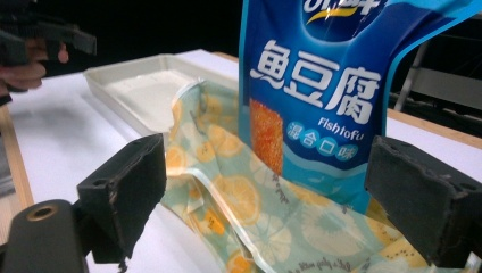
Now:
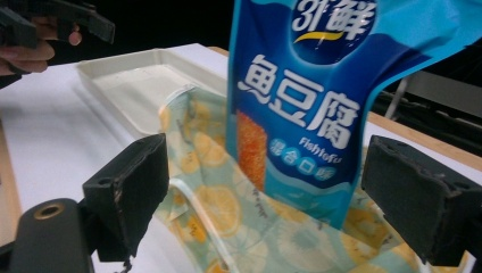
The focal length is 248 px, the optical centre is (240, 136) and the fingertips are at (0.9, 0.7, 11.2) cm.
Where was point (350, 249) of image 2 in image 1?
[378, 232]
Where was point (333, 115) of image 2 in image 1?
[352, 91]
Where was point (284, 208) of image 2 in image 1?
[306, 193]
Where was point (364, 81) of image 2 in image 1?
[384, 51]
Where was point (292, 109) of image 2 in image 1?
[309, 90]
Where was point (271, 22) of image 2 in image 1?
[281, 5]
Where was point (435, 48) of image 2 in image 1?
[458, 9]
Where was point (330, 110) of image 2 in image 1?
[349, 86]
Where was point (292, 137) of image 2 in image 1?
[310, 118]
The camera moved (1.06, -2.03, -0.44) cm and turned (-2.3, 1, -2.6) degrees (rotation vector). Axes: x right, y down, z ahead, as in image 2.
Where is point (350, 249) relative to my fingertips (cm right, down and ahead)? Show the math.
Same point in image 1: (378, 232)
Lens distortion: small
With the camera's turn undone = (378, 232) rotated by (2.3, -1, 2.6) degrees = (366, 226)
Shift in y = 226 - 249 = -23 px
Pixels from centre = 226 - 136 = 90 px
Depth = (focal length * move down - pixels from centre * move ahead) / shift = (248 * (-2.03) - 90 * (-0.44)) / (-23) = (-503.44 - (-39.6)) / (-23) = -463.84 / (-23) = 20.2 cm
Right of the camera ~ 9.0 cm
Down from the camera ~ 9.3 cm
From the fingertips = (right, down, depth) - fingertips = (9.0, 9.3, 20.2) - (0.9, 0.7, 11.2) = (8.1, 8.6, 9.0) cm
Between the fingers? no
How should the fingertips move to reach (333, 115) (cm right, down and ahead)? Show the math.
Same point in image 1: (352, 91)
Lens distortion: small
With the camera's turn undone = (352, 91) rotated by (2.3, -1, 2.6) degrees = (350, 86)
Shift in y = 86 - 115 = -29 px
Pixels from centre = 86 - 136 = -50 px
Depth = (focal length * move down - pixels from centre * move ahead) / shift = (248 * (-2.03) - (-50) * (-0.44)) / (-29) = (-503.44 - 22) / (-29) = -525.44 / (-29) = 18.1 cm
Right of the camera = (x - centre x) * depth / focal length = (333 - 240) * 18.1 / 248 = 6.8 cm
Down from the camera = (y - centre y) * depth / focal length = (115 - 136) * 18.1 / 248 = -1.5 cm
From the fingertips = (right, down, depth) - fingertips = (6.8, -1.5, 18.1) - (0.9, 0.7, 11.2) = (5.9, -2.2, 6.9) cm
Between the fingers? no
